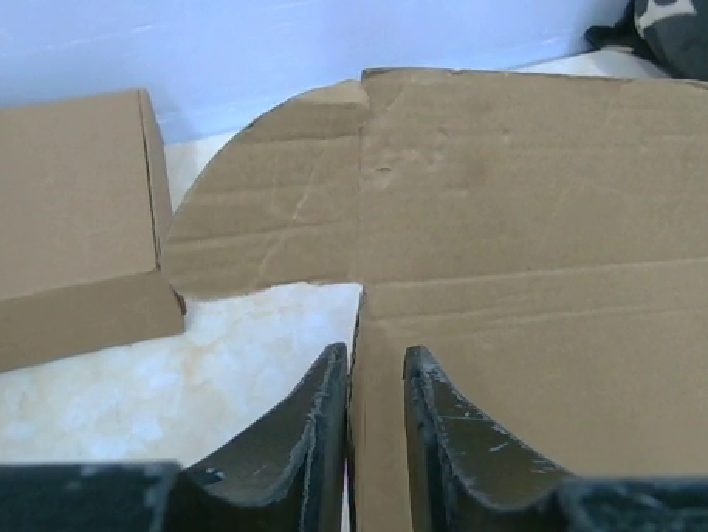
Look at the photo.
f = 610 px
In the real scene, the point at (285,41) and the point at (292,421) are separated by five hundred one millimetres, point to point.
The range from the camera to the point at (141,357) is four hundred twenty millimetres.
As for the point at (285,41) and the point at (622,408), the farther away is the point at (285,41).
